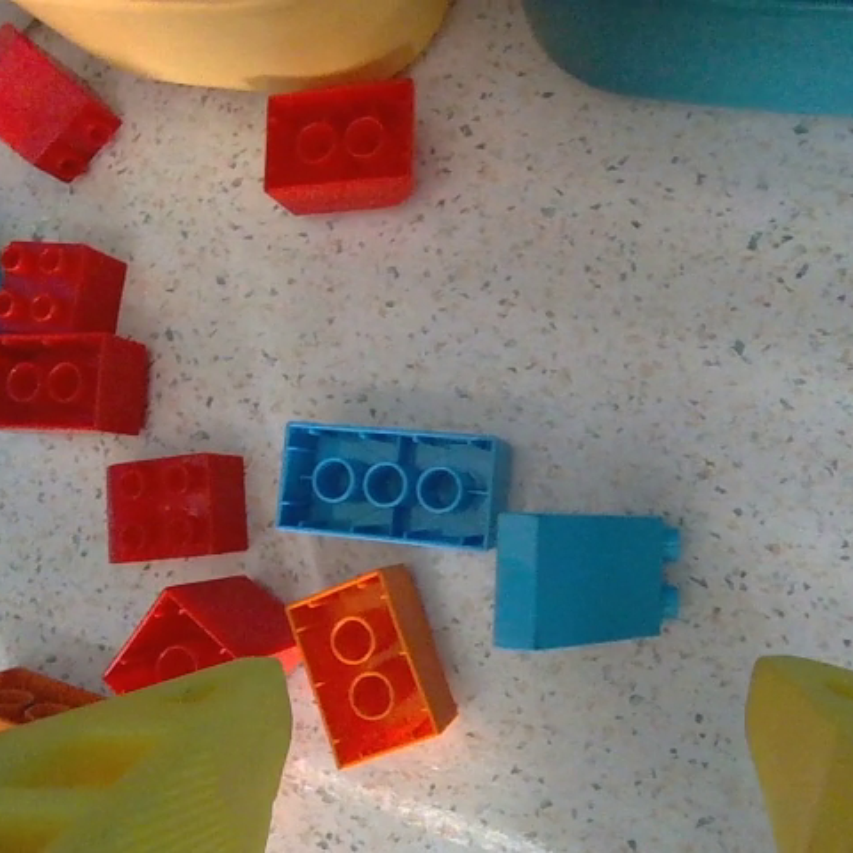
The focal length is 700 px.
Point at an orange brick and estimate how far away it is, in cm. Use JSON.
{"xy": [370, 663], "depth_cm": 19.7}
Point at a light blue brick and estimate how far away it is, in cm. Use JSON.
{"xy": [395, 484], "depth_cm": 20.5}
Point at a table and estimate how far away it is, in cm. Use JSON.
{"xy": [821, 356], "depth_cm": 19.7}
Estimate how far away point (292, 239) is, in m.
0.235
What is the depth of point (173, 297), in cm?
24.3
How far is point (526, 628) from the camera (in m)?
0.159
